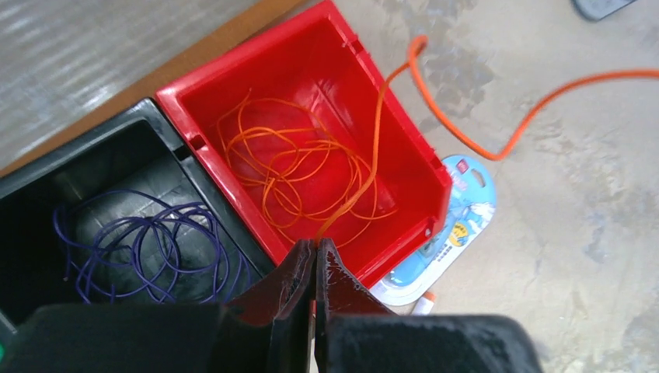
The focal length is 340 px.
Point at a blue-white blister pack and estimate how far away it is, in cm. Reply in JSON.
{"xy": [403, 285], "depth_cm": 29.5}
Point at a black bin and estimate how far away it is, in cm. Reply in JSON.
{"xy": [131, 155], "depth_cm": 20.4}
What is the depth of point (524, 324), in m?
0.337
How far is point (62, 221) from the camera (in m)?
0.205
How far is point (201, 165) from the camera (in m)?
0.179
